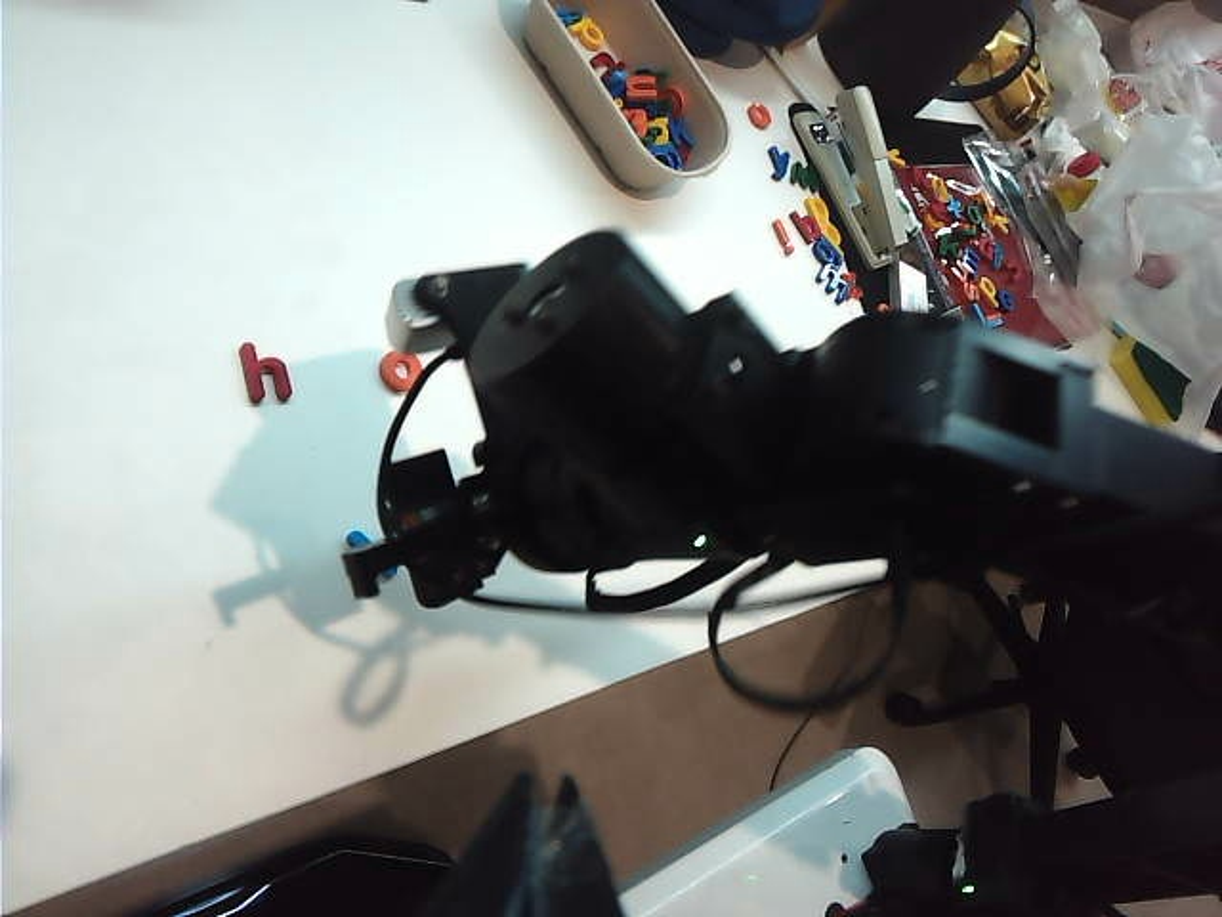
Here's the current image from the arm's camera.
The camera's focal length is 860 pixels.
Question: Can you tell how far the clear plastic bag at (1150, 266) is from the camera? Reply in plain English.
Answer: Maybe 97cm.

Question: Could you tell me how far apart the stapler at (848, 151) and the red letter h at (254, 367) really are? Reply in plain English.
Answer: Roughly 59cm.

